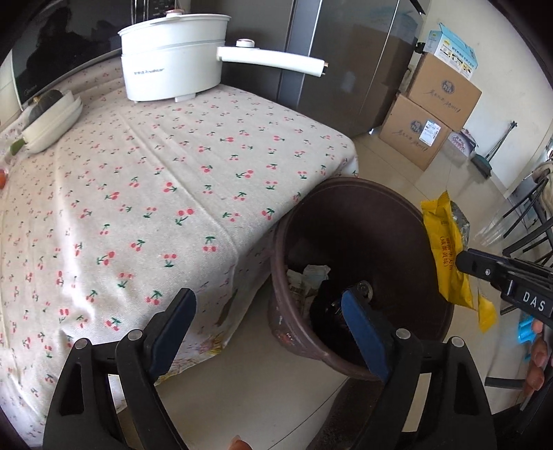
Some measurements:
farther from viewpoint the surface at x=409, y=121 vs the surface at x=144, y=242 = surface at x=409, y=121
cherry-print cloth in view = Yes.
